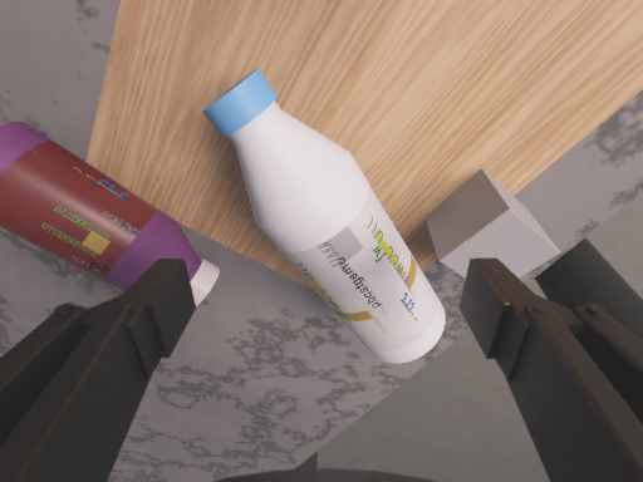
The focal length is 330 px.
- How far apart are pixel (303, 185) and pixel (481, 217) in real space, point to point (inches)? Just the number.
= 3.6
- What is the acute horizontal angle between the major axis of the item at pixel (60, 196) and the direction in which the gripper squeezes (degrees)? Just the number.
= 43
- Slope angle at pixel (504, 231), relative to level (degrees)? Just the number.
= 0
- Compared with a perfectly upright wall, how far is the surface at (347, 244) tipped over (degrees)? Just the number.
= 65
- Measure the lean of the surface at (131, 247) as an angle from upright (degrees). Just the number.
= 45
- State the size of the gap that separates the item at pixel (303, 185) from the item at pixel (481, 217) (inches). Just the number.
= 0.5
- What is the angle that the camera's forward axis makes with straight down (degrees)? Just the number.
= 38
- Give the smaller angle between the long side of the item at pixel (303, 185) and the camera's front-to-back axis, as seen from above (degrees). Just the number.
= 37
